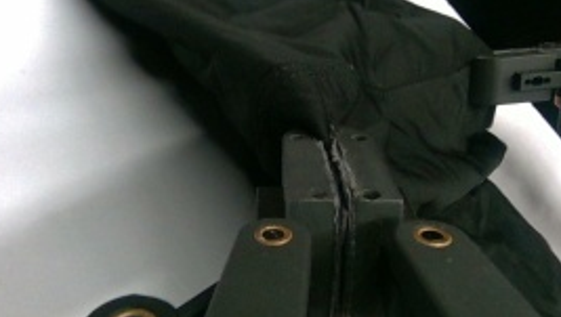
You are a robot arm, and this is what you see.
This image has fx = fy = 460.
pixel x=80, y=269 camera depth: 0.12 meters
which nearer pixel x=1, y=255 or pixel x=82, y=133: pixel x=1, y=255
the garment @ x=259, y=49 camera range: 0.13 meters
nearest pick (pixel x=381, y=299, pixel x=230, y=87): pixel x=381, y=299
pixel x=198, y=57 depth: 0.15 meters
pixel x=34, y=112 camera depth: 0.14 meters
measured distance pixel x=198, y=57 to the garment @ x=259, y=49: 0.03 meters
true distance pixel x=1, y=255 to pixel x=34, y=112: 0.04 meters
